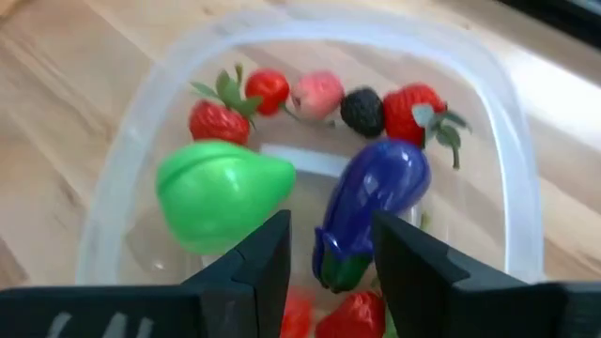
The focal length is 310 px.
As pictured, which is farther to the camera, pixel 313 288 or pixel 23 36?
pixel 23 36

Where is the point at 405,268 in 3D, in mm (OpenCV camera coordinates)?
(25, 25, 77)

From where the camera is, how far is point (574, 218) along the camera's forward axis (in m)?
0.153

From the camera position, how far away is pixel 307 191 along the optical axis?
0.167 metres

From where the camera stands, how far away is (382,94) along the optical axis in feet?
0.613

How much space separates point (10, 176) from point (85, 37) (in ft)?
0.367

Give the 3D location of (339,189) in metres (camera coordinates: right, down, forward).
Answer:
(0.015, 0.008, 0.134)

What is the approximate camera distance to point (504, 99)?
7.07 inches

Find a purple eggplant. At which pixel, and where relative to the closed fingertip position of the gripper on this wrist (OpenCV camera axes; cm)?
[371, 201], offset (1.6, -0.6, 1.6)

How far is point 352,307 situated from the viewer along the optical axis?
0.424ft

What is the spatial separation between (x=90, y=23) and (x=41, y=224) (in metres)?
0.153

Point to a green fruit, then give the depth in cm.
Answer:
(221, 196), 11.9 cm

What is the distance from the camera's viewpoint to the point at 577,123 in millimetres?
171

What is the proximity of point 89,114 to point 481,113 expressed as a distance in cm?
24.6

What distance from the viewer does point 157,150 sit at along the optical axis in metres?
0.185

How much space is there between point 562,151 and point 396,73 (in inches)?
3.98

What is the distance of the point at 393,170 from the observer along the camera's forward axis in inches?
4.98

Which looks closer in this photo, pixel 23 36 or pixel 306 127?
pixel 306 127

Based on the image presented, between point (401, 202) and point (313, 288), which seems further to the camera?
point (313, 288)
